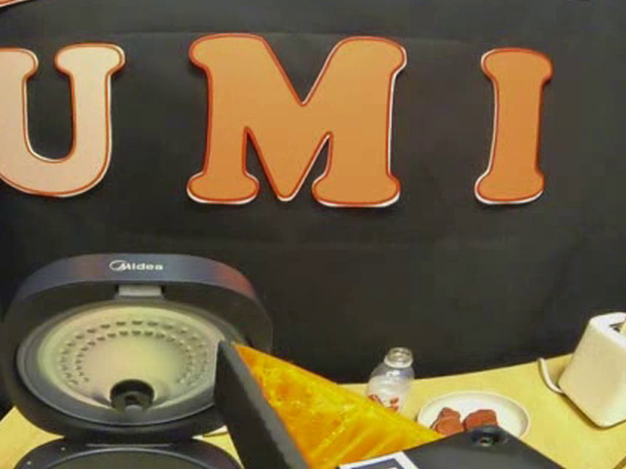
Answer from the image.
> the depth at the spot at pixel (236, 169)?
Estimated at 785 mm.
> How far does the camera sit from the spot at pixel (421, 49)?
Its depth is about 782 mm.
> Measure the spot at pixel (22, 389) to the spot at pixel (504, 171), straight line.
838 mm
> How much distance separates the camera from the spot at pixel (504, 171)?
Its depth is about 866 mm.
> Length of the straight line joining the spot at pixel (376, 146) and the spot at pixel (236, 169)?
Estimated: 242 mm.
